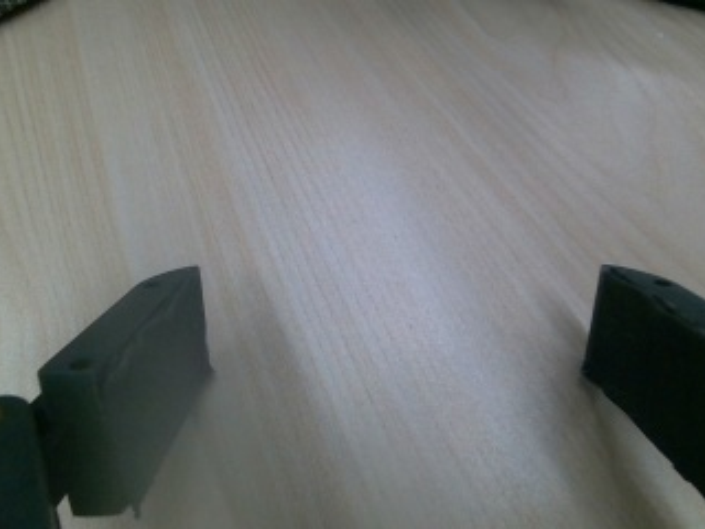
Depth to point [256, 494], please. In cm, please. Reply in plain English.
Along the camera's viewing axis, point [256, 494] is 9.0 centimetres out.
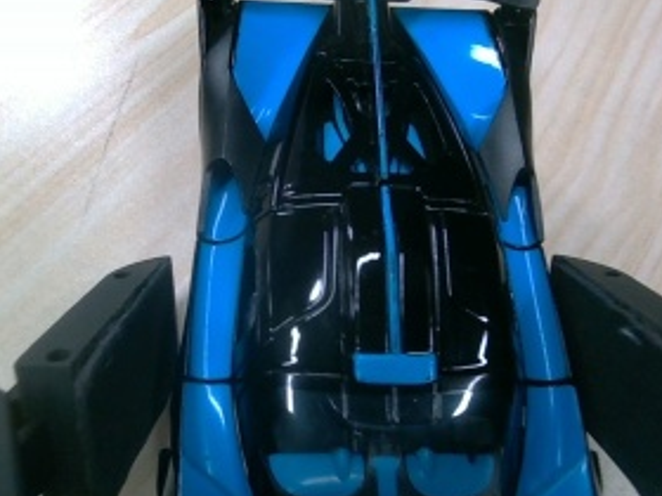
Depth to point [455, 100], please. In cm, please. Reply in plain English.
Along the camera's viewing axis, point [455, 100] is 8.6 centimetres out.
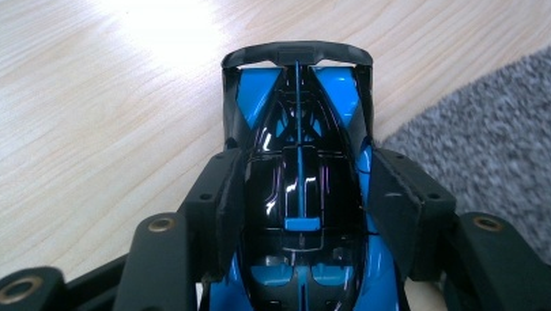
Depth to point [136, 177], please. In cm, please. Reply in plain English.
Along the camera's viewing axis, point [136, 177] is 14.5 centimetres out.
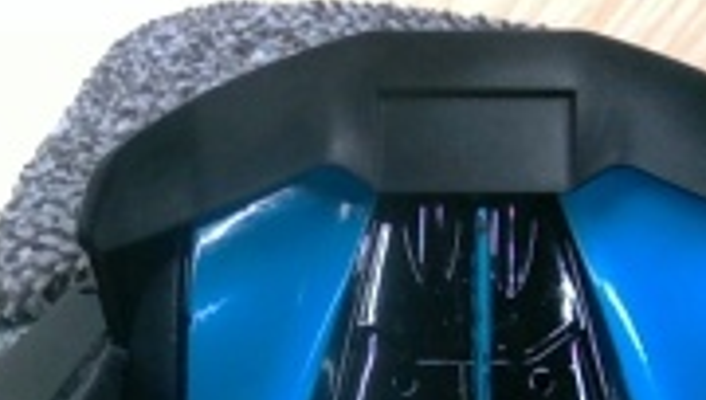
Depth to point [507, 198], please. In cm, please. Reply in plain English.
Along the camera's viewing axis, point [507, 198] is 7.1 centimetres out.
